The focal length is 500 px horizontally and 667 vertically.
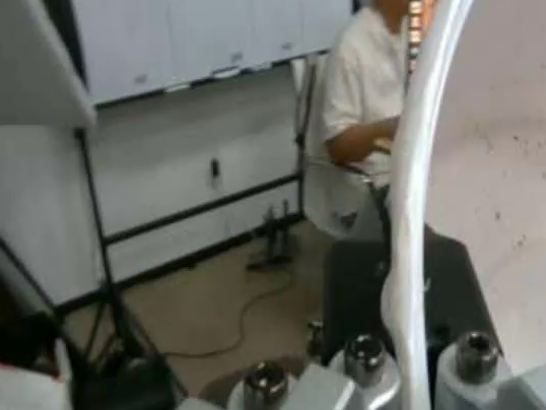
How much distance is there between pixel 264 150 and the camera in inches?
125.62

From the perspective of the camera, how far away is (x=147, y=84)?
260.2 cm

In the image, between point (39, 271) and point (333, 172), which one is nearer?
point (333, 172)

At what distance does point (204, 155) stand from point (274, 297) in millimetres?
774

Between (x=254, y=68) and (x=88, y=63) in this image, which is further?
(x=254, y=68)

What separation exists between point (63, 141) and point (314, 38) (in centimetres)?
145.0

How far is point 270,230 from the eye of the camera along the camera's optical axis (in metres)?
3.139

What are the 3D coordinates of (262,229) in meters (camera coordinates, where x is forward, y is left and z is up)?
(3.235, 0.058, -0.121)

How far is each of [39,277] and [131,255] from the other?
1.515 feet

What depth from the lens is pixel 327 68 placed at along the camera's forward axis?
185.6cm

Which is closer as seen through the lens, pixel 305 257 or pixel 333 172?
pixel 333 172

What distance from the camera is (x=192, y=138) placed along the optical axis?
9.716ft

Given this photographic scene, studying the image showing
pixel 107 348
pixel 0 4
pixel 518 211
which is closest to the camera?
pixel 518 211

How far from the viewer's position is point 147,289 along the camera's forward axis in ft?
9.715

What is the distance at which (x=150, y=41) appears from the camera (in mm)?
2583

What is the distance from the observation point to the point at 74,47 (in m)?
1.538

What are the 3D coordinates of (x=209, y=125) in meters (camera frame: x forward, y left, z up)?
(2.992, 0.357, 0.347)

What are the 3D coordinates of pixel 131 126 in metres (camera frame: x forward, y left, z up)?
(2.789, 0.742, 0.313)

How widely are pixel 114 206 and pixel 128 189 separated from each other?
102 millimetres

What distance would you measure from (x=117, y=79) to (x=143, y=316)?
0.927m

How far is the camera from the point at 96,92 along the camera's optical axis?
2.511m

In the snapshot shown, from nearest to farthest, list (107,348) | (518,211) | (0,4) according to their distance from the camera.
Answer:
1. (518,211)
2. (0,4)
3. (107,348)

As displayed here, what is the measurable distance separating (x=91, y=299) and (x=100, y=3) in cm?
120.4
